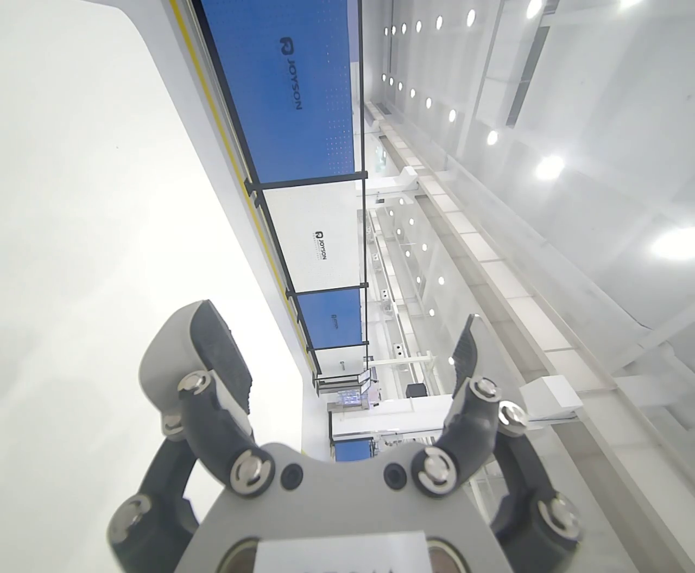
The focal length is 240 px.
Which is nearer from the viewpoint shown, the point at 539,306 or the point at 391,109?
the point at 539,306

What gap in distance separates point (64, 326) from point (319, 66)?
1349 mm

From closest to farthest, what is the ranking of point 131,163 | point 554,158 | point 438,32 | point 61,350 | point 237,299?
point 61,350 → point 131,163 → point 237,299 → point 554,158 → point 438,32

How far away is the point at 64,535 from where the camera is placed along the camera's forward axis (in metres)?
0.160

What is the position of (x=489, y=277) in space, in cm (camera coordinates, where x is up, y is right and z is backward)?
(16.2, 224.4, -353.6)

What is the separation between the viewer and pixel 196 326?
9.1cm

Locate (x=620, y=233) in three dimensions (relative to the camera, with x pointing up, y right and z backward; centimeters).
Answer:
(54.7, 283.7, -240.8)

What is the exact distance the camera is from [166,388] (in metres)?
0.080

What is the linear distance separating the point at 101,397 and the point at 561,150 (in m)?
4.175

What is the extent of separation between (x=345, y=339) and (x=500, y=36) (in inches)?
179.51

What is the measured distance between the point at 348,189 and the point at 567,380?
10.247ft

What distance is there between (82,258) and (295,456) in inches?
8.50

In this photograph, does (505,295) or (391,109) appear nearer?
(505,295)

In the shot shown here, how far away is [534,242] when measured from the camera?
3297 millimetres

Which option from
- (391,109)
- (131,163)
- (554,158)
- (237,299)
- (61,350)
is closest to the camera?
(61,350)

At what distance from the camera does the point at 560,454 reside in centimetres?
262.4

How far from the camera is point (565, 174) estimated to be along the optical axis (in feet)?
9.180

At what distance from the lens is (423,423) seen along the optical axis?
3.201m

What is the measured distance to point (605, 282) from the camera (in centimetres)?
260.1

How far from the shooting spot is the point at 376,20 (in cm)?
579.5

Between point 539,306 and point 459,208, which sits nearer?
point 539,306

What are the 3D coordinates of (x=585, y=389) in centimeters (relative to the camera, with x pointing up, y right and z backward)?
(-106.3, 259.8, -251.8)

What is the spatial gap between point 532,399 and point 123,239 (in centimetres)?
361.9
